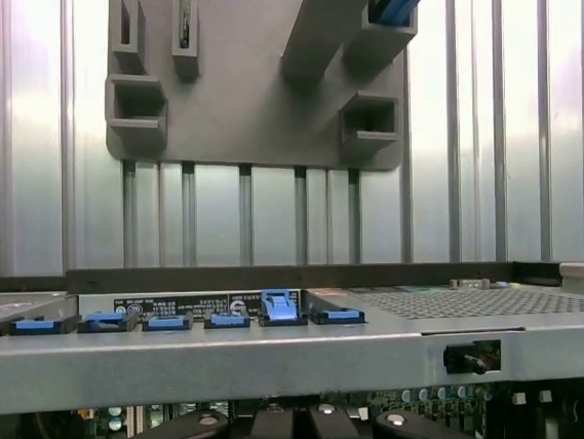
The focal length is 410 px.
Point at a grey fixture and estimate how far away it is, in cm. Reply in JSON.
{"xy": [243, 112], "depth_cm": 28.2}
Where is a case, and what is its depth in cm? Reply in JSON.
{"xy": [254, 359], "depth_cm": 11.6}
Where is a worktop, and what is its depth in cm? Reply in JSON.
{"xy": [28, 154], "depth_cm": 26.5}
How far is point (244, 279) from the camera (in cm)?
26.9
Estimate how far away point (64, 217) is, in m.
0.269
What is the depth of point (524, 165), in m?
0.318
